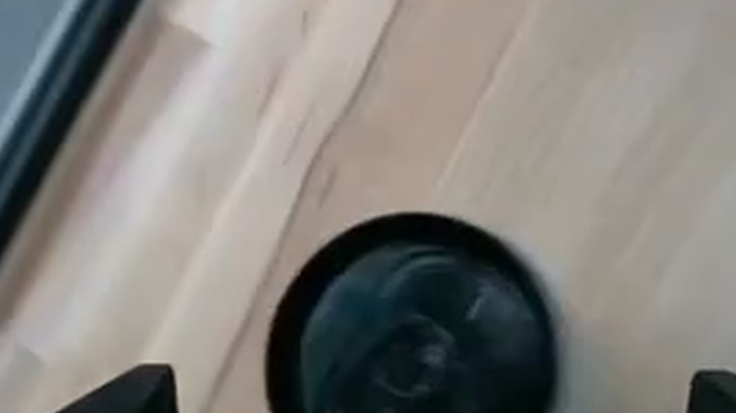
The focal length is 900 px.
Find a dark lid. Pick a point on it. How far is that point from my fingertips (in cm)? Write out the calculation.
Where the fingertips would meet: pixel (435, 406), depth ≈ 11.0 cm
Dark lid: pixel (414, 351), depth ≈ 15.8 cm
Ahead = object depth − fingertip depth = 15.8 − 11.0 = 4.8 cm
Right of the fingertips ≈ 0.1 cm
Down from the fingertips ≈ -0.1 cm
Total distance = √(ahead² + right² + down²) = √(4.8² + 0.1² + (-0.1)²) = 4.8 cm
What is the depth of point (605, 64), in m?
0.32
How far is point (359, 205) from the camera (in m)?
0.38
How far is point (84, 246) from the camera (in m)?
0.43
